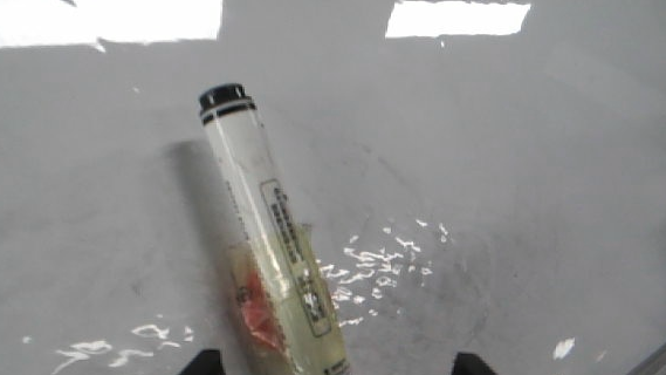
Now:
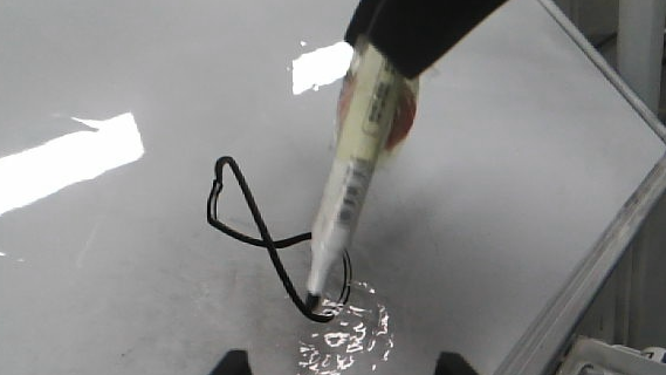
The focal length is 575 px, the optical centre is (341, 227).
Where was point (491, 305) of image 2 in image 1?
[589, 348]
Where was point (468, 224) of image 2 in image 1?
[593, 254]
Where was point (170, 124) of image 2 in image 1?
[358, 30]
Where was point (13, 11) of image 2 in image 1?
out of view
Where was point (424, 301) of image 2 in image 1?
[535, 321]
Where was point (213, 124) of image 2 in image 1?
[397, 47]
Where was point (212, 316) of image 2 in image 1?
[344, 259]
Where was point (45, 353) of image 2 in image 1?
[180, 234]
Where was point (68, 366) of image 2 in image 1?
[198, 257]
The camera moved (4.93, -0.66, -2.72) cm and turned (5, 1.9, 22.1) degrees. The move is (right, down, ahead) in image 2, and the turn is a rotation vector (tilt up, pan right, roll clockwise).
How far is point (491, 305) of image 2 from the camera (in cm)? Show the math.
Match in image 1: (589, 348)
Lens distortion: small
Corrected for the turn = (589, 348) rotated by (-5, -1.9, -22.1) degrees = (607, 298)
Disparity in x = 607 - 491 = 116 px
Pixels from centre = 607 - 341 = 266 px
Depth = (focal length * move right - pixels from centre * move ahead) / disparity = (575 * 4.93 - 266 * (-2.72)) / 116 = (2834.75 - (-723.52)) / 116 = 3558.27 / 116 = 30.7 cm
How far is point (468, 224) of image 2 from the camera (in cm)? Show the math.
Match in image 1: (593, 254)
Lens distortion: small
Corrected for the turn = (593, 254) rotated by (-5, -1.9, -22.1) degrees = (572, 210)
Disparity in x = 572 - 468 = 104 px
Pixels from centre = 572 - 341 = 231 px
Depth = (focal length * move right - pixels from centre * move ahead) / disparity = (575 * 4.93 - 231 * (-2.72)) / 104 = (2834.75 - (-628.32)) / 104 = 3463.07 / 104 = 33.3 cm
